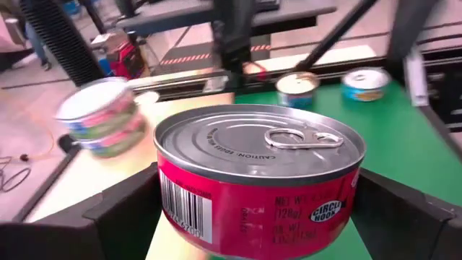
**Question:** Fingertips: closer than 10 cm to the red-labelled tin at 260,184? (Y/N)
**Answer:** Y

